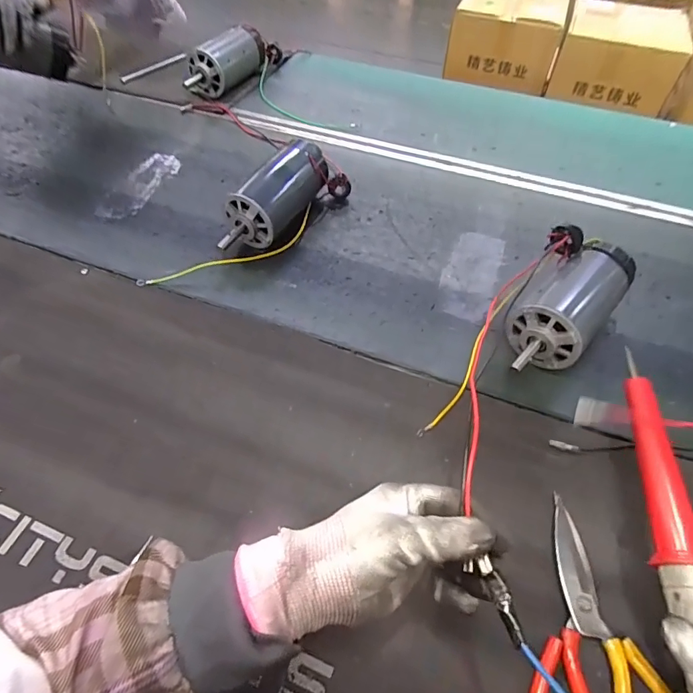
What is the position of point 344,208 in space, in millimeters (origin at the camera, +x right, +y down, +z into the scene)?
(-3, -209, 676)

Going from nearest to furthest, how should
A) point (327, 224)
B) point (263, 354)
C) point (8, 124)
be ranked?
point (263, 354)
point (327, 224)
point (8, 124)

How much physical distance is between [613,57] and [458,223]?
73.0cm

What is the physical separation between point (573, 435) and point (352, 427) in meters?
0.216

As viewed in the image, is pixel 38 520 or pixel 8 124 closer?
pixel 38 520

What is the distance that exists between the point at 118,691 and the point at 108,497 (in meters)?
0.213

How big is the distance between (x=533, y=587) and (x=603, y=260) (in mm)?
360

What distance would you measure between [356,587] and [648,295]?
21.52 inches

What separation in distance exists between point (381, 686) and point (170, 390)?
1.075 feet

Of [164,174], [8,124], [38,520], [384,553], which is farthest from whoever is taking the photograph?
[8,124]

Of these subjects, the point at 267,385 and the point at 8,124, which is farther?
the point at 8,124

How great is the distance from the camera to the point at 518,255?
617 mm

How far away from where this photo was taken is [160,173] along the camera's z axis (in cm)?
72.0

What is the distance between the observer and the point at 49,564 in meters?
0.374

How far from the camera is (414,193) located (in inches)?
27.66

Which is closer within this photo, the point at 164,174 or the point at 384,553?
the point at 384,553

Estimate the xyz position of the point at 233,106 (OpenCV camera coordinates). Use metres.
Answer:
(-0.211, -0.447, 0.830)

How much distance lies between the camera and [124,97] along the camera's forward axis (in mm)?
839

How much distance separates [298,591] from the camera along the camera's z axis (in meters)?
0.252

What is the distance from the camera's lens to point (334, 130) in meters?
0.796

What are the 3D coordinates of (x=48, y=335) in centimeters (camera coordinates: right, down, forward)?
(-33.7, -1.2, 50.4)

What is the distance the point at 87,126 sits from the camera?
2.670 feet

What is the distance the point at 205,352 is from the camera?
49.6 cm
